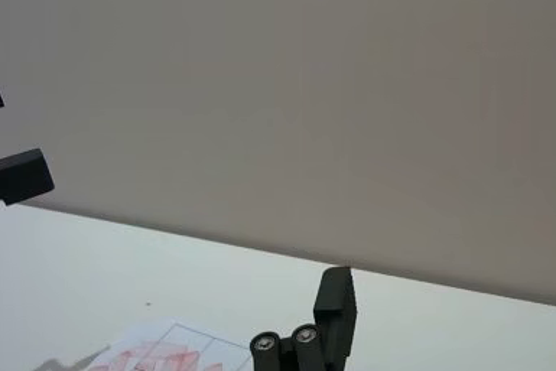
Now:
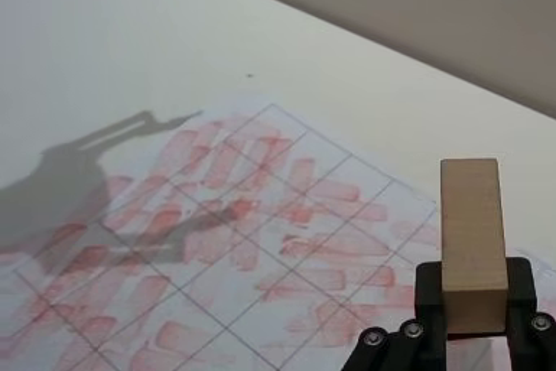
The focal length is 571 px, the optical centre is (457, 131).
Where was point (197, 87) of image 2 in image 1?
[99, 325]
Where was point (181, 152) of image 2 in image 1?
out of view
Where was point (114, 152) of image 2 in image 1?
out of view
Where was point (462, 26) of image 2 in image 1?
[329, 223]
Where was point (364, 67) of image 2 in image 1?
[252, 273]
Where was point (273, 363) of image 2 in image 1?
out of view
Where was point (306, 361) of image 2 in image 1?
out of view
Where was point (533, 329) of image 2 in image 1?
on the gripper
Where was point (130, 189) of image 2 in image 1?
out of view
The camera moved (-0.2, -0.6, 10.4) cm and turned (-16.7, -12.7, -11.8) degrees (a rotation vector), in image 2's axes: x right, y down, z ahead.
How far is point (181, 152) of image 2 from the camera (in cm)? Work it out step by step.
Match in image 1: out of view, so can't triangulate
Depth: about 33.0 cm
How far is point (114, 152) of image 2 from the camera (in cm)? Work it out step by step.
Match in image 1: out of view, so can't triangulate
Depth: about 32.5 cm
